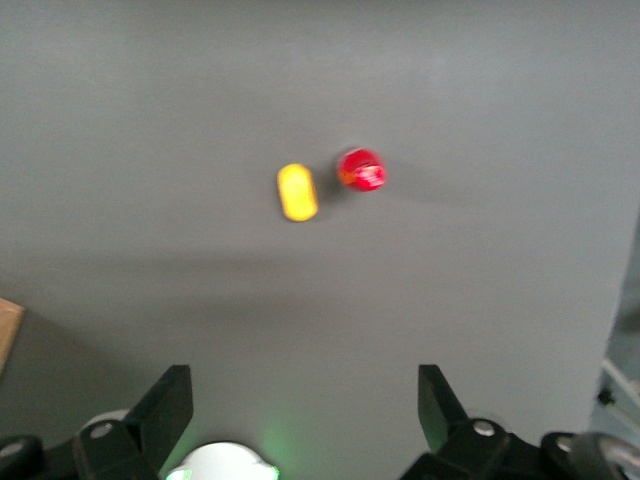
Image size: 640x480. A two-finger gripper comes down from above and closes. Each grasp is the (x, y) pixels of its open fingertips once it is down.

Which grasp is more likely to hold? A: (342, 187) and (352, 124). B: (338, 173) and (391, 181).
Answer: B

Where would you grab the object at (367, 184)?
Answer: [[346, 194], [376, 150]]

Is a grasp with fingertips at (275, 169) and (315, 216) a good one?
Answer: Yes

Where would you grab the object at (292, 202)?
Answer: [[276, 196], [318, 186]]

